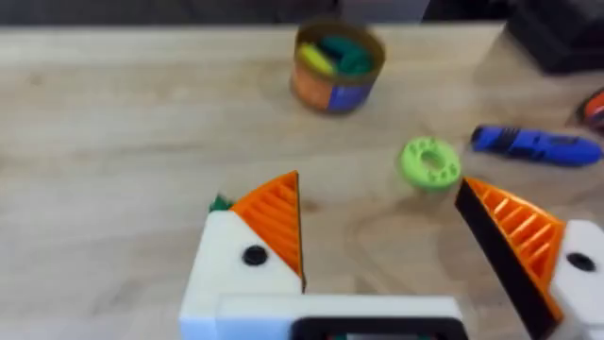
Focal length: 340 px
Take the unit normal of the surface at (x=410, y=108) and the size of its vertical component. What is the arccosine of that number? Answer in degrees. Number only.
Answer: 0
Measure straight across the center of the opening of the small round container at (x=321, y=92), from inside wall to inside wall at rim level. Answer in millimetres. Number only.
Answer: 127
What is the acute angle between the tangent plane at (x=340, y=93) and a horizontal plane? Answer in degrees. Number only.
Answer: 87
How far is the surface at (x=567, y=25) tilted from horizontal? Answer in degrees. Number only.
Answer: 86
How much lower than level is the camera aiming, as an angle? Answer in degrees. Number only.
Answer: 56
